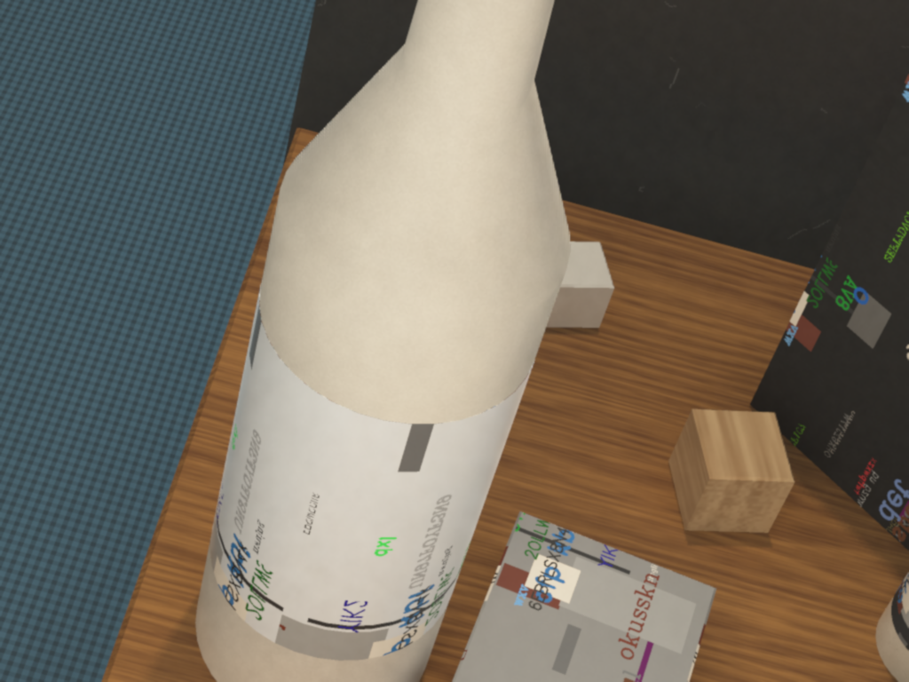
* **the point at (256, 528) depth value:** 57.5 cm
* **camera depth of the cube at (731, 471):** 69.6 cm
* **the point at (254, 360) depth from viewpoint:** 54.6 cm
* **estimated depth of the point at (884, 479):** 72.4 cm
